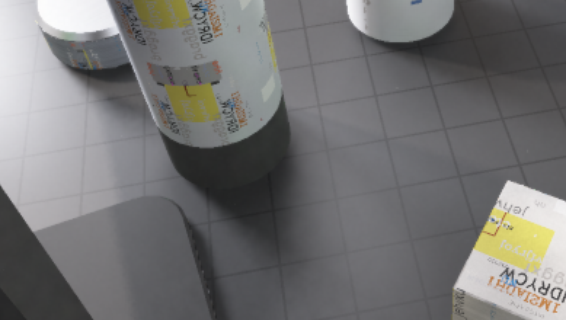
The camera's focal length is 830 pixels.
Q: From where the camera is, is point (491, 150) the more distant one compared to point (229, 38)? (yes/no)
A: yes
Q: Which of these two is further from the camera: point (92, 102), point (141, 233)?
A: point (92, 102)
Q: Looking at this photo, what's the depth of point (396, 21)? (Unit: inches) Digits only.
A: 20.9
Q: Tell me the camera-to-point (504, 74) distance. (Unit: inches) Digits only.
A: 20.7
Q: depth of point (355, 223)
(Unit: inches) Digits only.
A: 18.6
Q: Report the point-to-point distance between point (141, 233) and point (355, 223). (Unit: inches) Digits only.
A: 4.7
